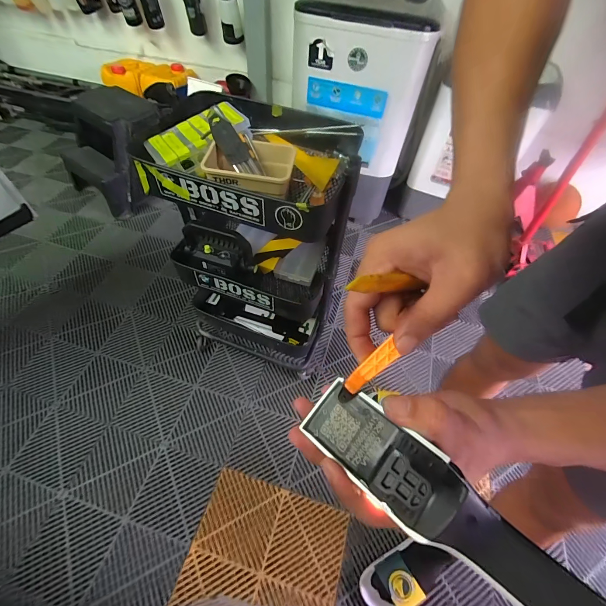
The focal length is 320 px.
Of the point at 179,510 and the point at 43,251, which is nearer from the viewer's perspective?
the point at 179,510

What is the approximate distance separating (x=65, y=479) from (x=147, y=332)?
497 mm

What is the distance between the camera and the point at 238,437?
1041 millimetres

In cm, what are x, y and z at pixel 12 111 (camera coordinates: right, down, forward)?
(-183.7, -121.8, 197.3)

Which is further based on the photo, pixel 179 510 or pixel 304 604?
pixel 179 510

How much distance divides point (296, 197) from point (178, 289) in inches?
32.86

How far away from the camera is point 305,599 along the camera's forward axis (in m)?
0.83

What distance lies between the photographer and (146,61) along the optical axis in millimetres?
1784

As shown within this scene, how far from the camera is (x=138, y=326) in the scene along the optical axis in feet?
4.05

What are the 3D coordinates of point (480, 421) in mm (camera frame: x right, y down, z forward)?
(119, 79, 218)

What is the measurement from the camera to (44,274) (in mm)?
1425

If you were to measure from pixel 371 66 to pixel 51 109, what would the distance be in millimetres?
2002

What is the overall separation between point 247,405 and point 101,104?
1.43 meters

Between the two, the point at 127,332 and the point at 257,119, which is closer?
the point at 257,119

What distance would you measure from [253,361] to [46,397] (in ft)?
2.23

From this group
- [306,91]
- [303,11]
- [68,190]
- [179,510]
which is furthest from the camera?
[68,190]

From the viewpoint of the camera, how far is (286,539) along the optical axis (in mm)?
898

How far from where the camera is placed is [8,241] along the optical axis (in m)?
1.37

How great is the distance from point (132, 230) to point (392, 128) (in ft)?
4.09

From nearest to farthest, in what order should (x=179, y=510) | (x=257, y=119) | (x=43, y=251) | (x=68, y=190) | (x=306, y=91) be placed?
(x=257, y=119)
(x=179, y=510)
(x=306, y=91)
(x=43, y=251)
(x=68, y=190)

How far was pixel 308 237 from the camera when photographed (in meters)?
0.59

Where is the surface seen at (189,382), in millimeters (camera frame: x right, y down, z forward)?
(-394, 273, 1123)

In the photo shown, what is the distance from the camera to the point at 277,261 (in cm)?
90.3
